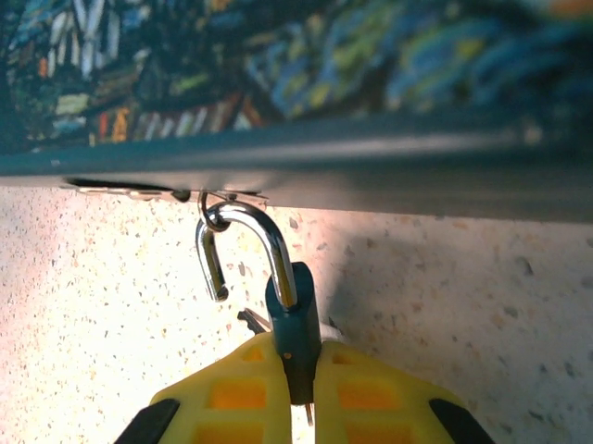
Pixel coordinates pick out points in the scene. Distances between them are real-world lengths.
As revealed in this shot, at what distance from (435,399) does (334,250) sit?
0.052m

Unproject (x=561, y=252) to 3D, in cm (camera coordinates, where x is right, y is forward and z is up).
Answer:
(5.6, 7.6, -0.6)

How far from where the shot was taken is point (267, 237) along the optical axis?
72 millimetres

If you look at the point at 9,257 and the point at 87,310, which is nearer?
the point at 87,310

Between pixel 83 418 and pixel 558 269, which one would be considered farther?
pixel 83 418

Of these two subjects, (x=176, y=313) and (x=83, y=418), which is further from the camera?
(x=83, y=418)

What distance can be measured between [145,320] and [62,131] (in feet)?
0.434

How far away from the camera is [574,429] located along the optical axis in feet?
0.238

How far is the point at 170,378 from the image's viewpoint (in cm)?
14.6

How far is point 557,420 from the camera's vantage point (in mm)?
74

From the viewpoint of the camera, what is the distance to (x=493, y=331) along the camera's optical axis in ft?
0.269

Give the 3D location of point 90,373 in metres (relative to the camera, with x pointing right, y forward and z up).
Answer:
(-0.106, 0.183, -0.075)

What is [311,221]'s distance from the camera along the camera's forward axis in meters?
0.112

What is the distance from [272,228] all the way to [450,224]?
0.149ft

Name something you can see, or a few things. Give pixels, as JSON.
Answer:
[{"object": "small ring", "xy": [209, 223]}]

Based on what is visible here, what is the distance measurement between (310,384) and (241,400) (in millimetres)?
19

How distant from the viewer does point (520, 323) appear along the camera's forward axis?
0.259 ft

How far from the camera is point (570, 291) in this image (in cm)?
7.4
